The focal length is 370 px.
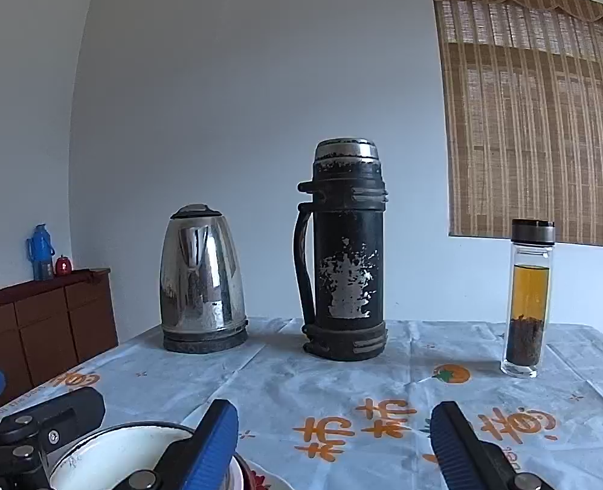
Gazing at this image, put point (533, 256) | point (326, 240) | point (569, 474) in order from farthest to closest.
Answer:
1. point (326, 240)
2. point (533, 256)
3. point (569, 474)

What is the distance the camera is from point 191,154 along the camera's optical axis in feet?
6.760

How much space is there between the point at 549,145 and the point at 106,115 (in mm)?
2733

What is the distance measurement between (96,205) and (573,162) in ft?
9.584

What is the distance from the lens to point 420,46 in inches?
65.55

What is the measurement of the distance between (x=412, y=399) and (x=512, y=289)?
214mm

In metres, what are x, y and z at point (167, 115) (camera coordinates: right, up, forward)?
(-0.824, 0.821, 2.100)

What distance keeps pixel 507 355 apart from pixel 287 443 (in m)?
0.339

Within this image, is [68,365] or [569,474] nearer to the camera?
[569,474]

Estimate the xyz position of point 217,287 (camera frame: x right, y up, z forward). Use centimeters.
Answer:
(-14.3, -6.9, 61.8)

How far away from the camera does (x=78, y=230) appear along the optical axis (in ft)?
7.903

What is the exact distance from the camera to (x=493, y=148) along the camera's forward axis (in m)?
1.643

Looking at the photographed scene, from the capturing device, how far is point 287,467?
28.1 centimetres

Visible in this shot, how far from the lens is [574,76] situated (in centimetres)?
145.3

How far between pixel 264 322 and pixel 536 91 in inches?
70.88

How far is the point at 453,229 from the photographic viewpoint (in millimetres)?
1732

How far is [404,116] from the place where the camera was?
67.58 inches

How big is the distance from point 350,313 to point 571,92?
6.220ft

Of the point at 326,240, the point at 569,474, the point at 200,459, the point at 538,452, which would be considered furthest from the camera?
the point at 326,240

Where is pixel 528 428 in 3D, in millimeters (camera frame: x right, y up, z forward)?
(237, -182, 297)

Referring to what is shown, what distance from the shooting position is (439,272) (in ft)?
5.661

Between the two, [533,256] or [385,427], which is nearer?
[385,427]

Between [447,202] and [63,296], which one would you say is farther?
[63,296]
